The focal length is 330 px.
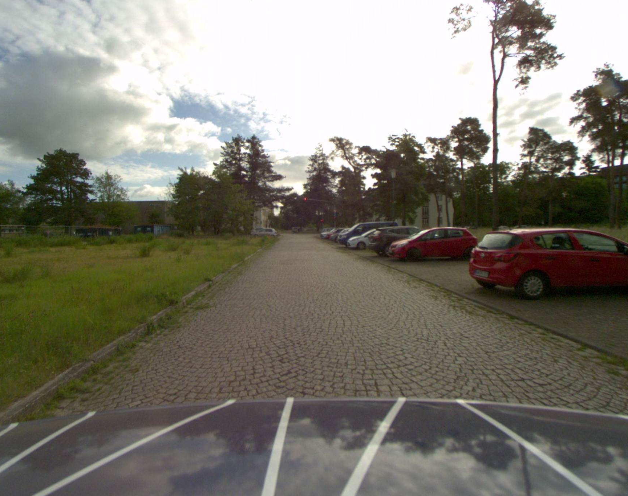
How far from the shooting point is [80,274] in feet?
35.7

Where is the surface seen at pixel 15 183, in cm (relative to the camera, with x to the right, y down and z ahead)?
(-6517, -1402, 6705)

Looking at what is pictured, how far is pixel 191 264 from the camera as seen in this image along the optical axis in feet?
44.5

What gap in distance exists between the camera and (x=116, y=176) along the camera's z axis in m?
69.8

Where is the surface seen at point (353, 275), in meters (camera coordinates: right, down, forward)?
(1.29, 0.93, 11.47)

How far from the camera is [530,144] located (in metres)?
73.2

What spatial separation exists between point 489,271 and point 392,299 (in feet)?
7.31

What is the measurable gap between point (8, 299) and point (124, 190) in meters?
73.2

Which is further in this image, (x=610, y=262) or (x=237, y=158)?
(x=237, y=158)

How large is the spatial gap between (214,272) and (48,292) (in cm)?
455

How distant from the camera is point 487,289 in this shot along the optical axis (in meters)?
7.61

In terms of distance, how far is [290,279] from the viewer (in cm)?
1048

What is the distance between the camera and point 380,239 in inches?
684

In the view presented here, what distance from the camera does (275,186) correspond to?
72.6 meters

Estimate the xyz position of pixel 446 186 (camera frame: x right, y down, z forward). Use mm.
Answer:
(28592, -13416, 73682)

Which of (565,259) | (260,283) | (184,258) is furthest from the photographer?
(184,258)

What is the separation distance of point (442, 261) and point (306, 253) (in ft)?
27.5

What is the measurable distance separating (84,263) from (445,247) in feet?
53.3

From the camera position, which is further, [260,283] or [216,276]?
[216,276]

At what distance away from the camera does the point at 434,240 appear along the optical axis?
1623cm

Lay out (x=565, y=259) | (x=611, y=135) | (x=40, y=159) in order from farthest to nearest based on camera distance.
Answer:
(x=40, y=159)
(x=611, y=135)
(x=565, y=259)

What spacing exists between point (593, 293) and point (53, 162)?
82435 millimetres

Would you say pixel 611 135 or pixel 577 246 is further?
pixel 611 135
